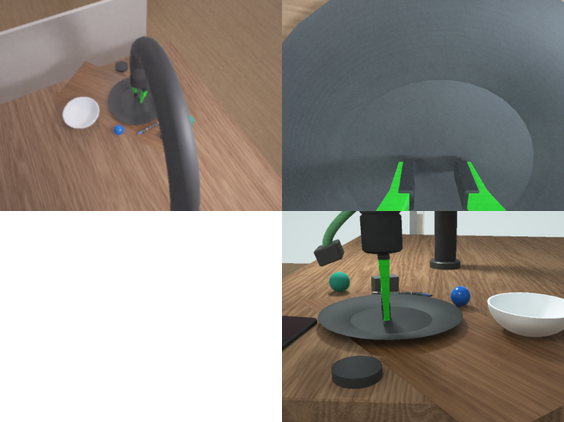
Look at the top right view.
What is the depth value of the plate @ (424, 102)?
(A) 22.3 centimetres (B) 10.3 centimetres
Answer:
B
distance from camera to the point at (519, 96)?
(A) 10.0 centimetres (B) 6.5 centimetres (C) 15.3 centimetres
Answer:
A
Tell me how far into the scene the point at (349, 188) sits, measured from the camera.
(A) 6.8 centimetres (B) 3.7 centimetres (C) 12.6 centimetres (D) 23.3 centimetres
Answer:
C
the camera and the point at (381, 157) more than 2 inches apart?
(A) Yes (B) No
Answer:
A
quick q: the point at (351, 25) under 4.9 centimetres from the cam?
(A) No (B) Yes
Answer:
A
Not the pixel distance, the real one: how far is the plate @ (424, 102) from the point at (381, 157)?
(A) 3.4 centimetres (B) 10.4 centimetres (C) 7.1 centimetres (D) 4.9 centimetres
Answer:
D
